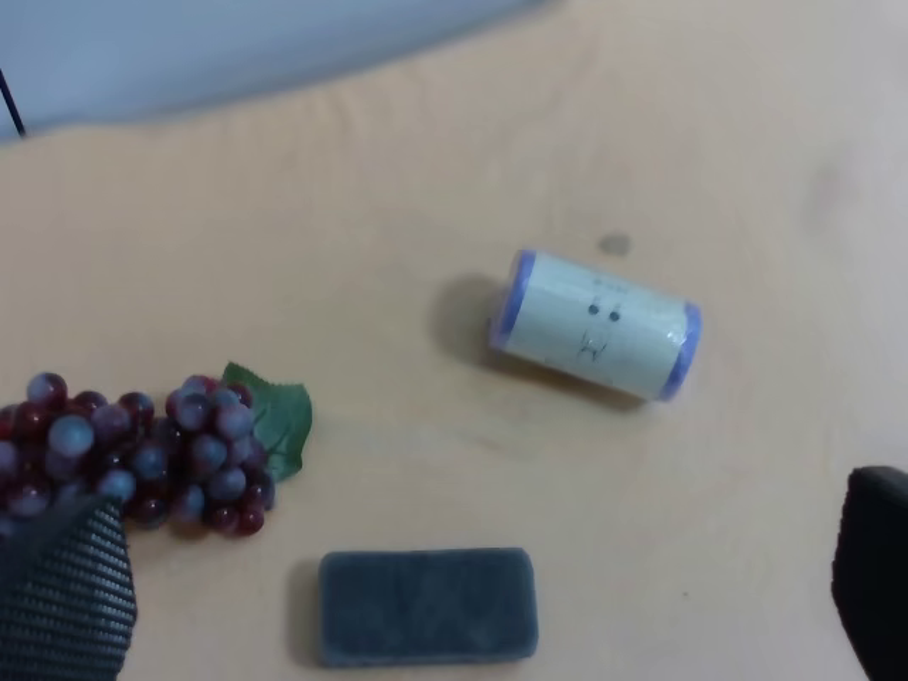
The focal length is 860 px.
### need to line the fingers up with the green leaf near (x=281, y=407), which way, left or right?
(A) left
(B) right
A

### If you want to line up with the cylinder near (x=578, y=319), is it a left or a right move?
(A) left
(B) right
B

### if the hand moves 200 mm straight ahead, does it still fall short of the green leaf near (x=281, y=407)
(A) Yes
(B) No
A

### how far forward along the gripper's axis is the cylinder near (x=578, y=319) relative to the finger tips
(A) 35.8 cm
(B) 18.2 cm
A

